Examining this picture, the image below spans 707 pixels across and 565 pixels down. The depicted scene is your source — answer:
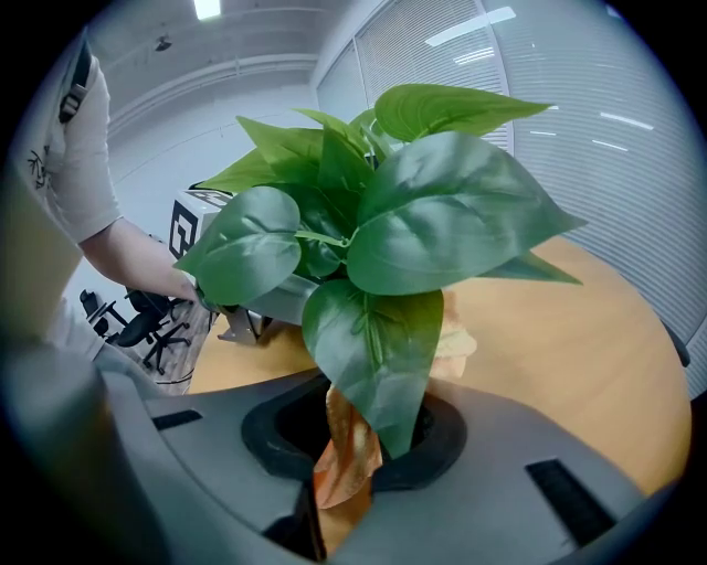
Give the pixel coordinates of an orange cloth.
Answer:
(344,457)

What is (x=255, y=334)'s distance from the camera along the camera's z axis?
0.164 meters

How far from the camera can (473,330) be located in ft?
0.564

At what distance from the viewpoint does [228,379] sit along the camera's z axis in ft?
0.520
